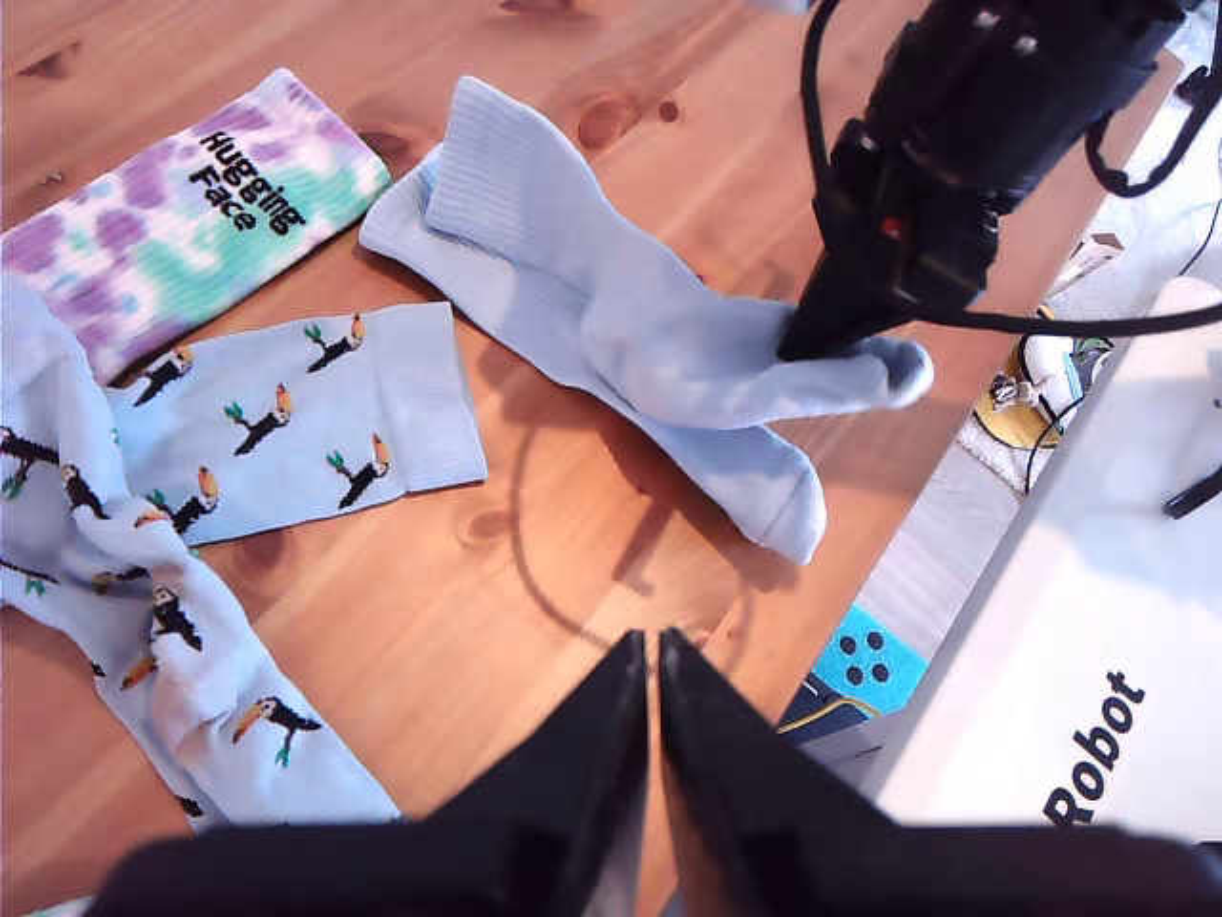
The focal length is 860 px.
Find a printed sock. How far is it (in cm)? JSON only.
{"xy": [316, 419], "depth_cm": 33.0}
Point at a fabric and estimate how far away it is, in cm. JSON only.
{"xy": [138, 258], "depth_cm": 33.3}
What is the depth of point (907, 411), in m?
0.42
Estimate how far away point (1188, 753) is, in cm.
37.3
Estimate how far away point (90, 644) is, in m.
0.27
